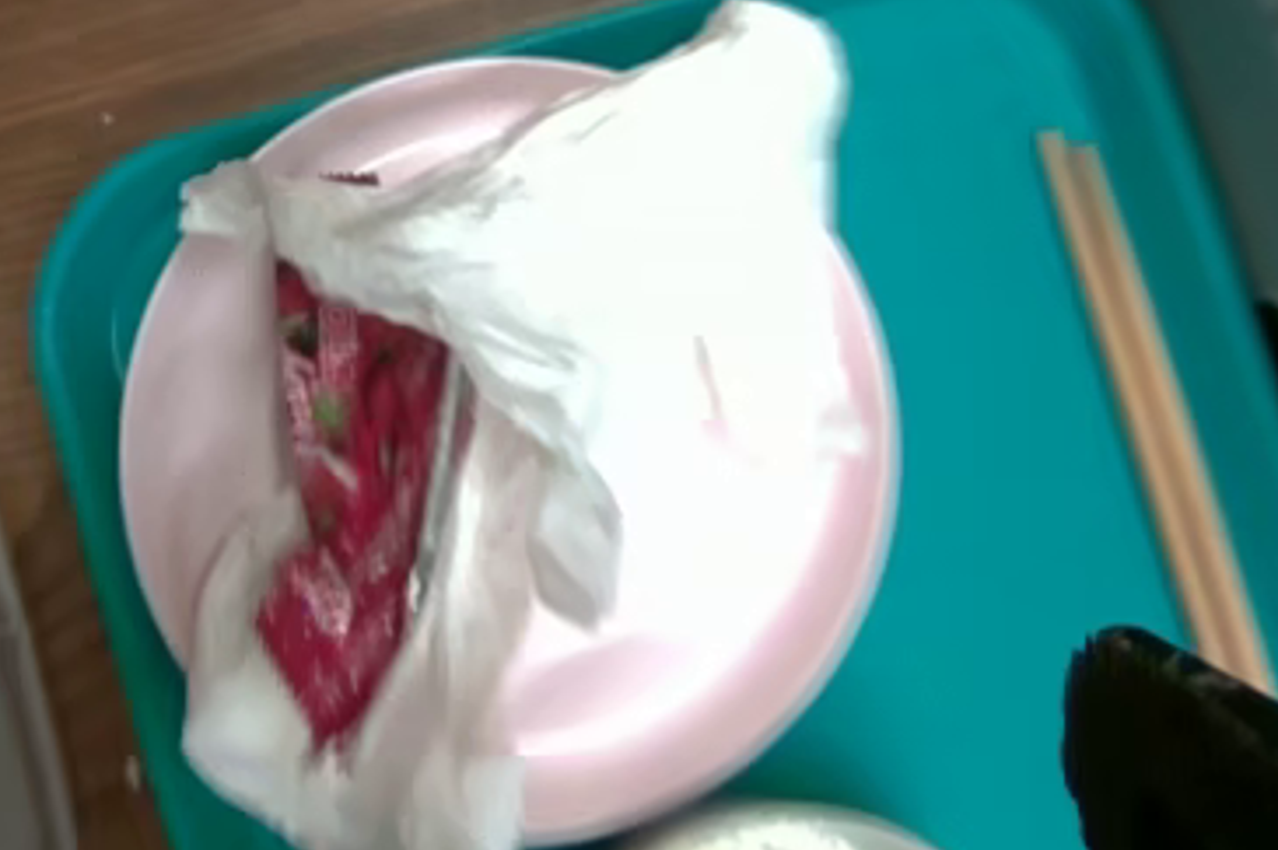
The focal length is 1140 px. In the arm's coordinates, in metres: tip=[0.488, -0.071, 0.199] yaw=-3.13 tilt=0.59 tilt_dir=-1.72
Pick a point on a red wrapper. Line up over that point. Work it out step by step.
Red wrapper: pixel (365, 365)
Where the gripper would land: (448, 520)
Error right in the picture ≈ -0.018 m
Error up in the picture ≈ 0.032 m
Picture right, in the arm's axes = (cos(yaw), sin(yaw)) = (cos(-3.13), sin(-3.13)) = (-1.000, -0.012)
Picture up, in the arm's axes = (-sin(yaw), cos(yaw)) = (0.012, -1.000)
Move = error right · picture right + error up · picture up = -0.018 · (-1.000, -0.012) + 0.032 · (0.012, -1.000) = (0.018, -0.032) m
Goal = tip + move = (0.488, -0.071) + (0.018, -0.032) = (0.506, -0.103) m
Distance to move = √(0.018² + (-0.032)²) = 0.037 m
Lined up already (within 0.02 m)? 0.037 ≥ 0.02, so no
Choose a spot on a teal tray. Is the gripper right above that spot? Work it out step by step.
Teal tray: pixel (989, 22)
Where the gripper would land: (448, 520)
Error right in the picture ≈ 0.154 m
Error up in the picture ≈ 0.133 m
Picture right, in the arm's axes = (cos(yaw), sin(yaw)) = (cos(-3.13), sin(-3.13)) = (-1.000, -0.012)
Picture up, in the arm's axes = (-sin(yaw), cos(yaw)) = (0.012, -1.000)
Move = error right · picture right + error up · picture up = 0.154 · (-1.000, -0.012) + 0.133 · (0.012, -1.000) = (-0.152, -0.135) m
Goal = tip + move = (0.488, -0.071) + (-0.152, -0.135) = (0.336, -0.206) m
Distance to move = √((-0.152)² + (-0.135)²) = 0.203 m
Lined up (within 0.02 m)? 0.203 ≥ 0.02, so no
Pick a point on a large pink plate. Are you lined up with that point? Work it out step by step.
Large pink plate: pixel (646, 701)
Where the gripper would land: (448, 520)
Error right in the picture ≈ 0.053 m
Error up in the picture ≈ -0.051 m
Picture right, in the arm's axes = (cos(yaw), sin(yaw)) = (cos(-3.13), sin(-3.13)) = (-1.000, -0.012)
Picture up, in the arm's axes = (-sin(yaw), cos(yaw)) = (0.012, -1.000)
Move = error right · picture right + error up · picture up = 0.053 · (-1.000, -0.012) + (-0.051) · (0.012, -1.000) = (-0.054, 0.050) m
Goal = tip + move = (0.488, -0.071) + (-0.054, 0.050) = (0.434, -0.021) m
Distance to move = √((-0.054)² + 0.050²) = 0.074 m
Lined up (within 0.02 m)? 0.074 ≥ 0.02, so no
